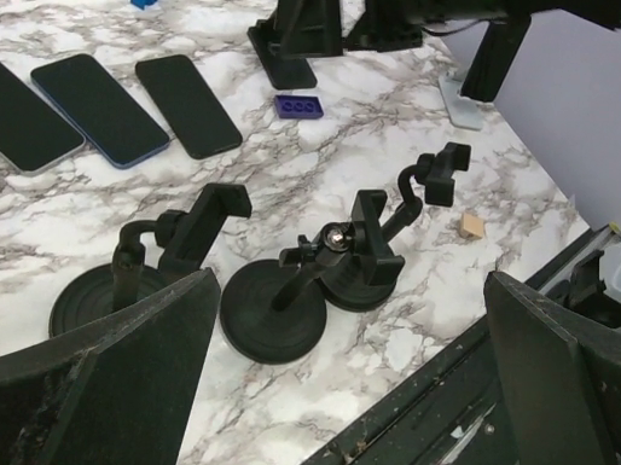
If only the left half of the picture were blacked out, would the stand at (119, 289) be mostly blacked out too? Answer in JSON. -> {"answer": "yes"}
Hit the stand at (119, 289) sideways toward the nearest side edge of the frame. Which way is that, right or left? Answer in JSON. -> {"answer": "left"}
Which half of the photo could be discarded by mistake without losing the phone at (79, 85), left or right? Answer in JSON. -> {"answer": "right"}
